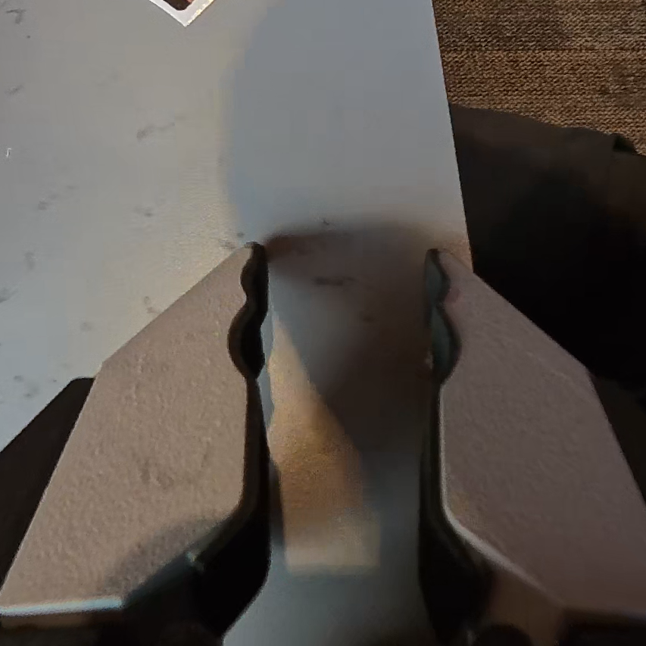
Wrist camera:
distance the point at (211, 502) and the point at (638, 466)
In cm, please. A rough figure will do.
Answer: Best guess: 5 centimetres.
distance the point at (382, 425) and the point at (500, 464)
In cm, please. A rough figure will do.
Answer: Best guess: 7 centimetres.
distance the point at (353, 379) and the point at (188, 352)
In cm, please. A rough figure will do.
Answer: Best guess: 6 centimetres.
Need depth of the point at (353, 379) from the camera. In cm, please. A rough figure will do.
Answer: The camera is 15 centimetres from the point at (353, 379).
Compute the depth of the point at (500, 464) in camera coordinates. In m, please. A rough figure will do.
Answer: I'd say 0.08 metres.
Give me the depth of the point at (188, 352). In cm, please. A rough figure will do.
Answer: The depth is 10 centimetres.
